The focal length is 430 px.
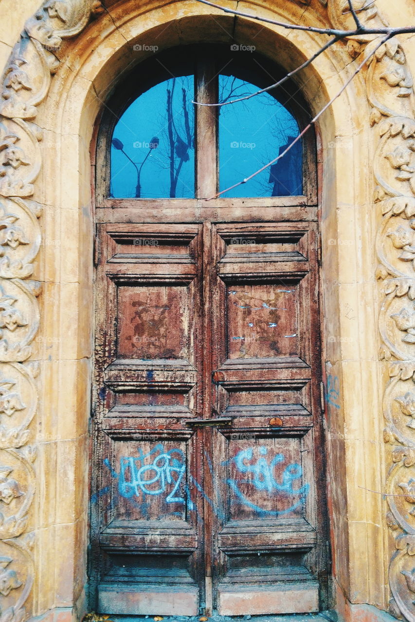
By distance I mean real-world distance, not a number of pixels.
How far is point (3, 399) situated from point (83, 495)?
0.85 metres

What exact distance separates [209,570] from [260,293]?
193 cm

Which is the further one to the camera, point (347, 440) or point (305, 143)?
point (305, 143)

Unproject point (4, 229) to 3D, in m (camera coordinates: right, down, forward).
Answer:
(-1.25, -0.50, 2.65)

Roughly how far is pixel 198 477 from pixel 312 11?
3.26 m

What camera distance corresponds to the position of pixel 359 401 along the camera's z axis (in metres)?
2.73

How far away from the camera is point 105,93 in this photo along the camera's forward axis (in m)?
3.12

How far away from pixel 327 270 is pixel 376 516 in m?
1.60

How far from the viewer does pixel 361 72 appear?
2.81 meters

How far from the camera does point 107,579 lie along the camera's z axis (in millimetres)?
2918

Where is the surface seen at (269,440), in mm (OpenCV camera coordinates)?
(435, 902, 3016)

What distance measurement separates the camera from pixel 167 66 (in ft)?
10.8

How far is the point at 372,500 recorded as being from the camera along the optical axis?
266 centimetres

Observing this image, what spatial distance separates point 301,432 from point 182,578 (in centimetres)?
128

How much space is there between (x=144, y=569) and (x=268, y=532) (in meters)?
0.89

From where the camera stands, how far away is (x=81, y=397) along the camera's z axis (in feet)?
9.29

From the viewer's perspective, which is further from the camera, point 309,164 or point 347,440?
point 309,164

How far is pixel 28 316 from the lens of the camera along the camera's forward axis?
2650 mm

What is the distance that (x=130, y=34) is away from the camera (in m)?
2.93

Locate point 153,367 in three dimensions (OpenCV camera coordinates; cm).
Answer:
(-38, 40, 303)
